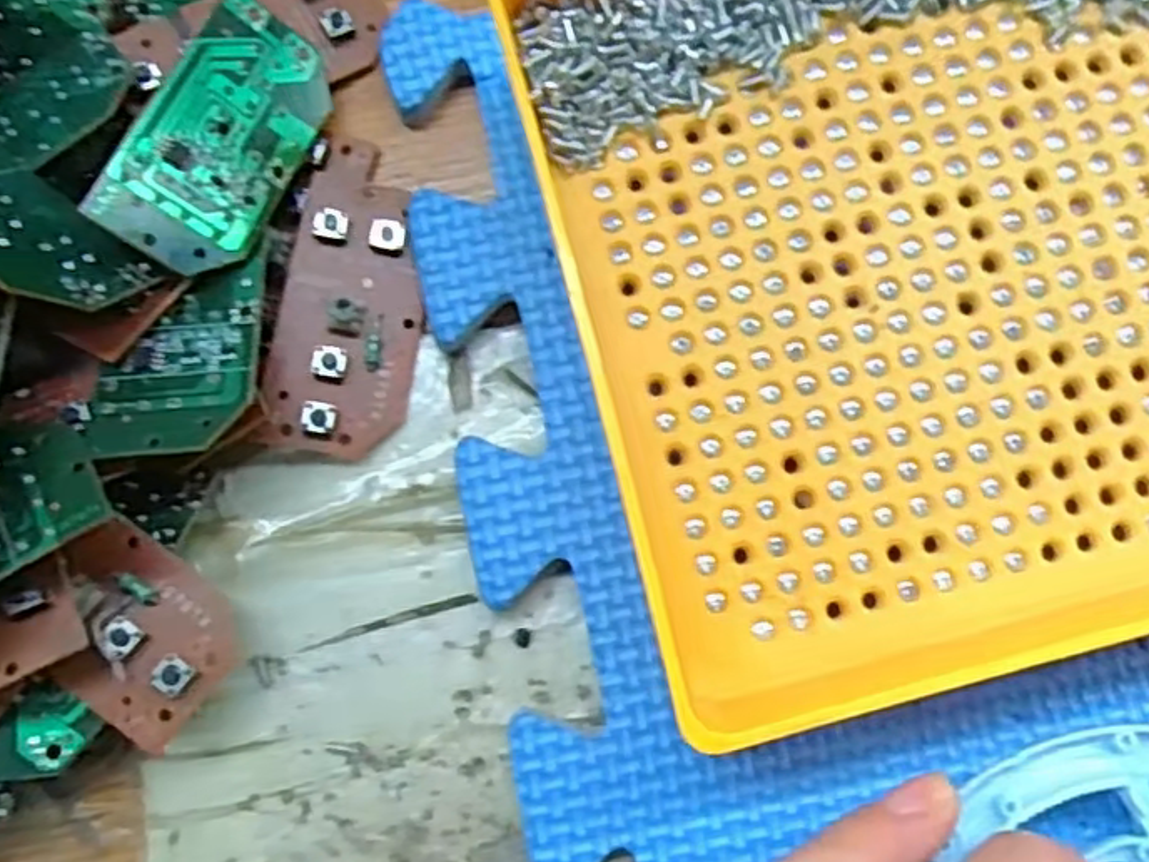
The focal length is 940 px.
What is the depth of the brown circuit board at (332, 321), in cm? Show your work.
Edges: (371, 146), (310, 454)
Physical size ≈ 6.7 cm
Size in pixels = √((371 - 310)² + (454 - 146)²) = 314 px
Depth = focal length · physical size / size in pixels = 940 · 6.7 / 314 = 20.1 cm
